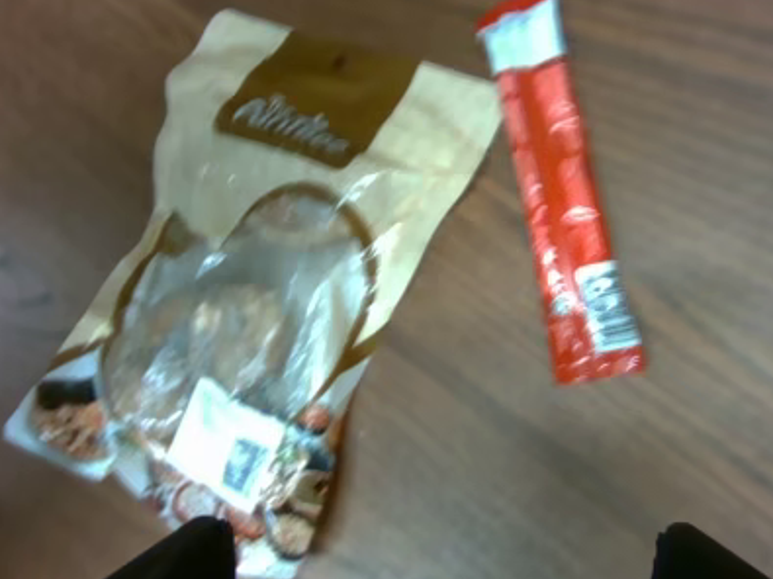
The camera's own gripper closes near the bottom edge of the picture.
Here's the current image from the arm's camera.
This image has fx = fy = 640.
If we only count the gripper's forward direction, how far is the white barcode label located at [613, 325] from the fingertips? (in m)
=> I'd say 0.143 m.
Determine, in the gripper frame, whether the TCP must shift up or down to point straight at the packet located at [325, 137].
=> To aim directly at the packet located at [325, 137], the end effector must shift, in its own frame, up.
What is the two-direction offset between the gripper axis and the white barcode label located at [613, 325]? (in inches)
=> It's 2.4 in to the right and 1.1 in down.
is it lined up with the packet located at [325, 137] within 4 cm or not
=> no
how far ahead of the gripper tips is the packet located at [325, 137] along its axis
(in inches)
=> The packet located at [325, 137] is 7.7 in ahead.
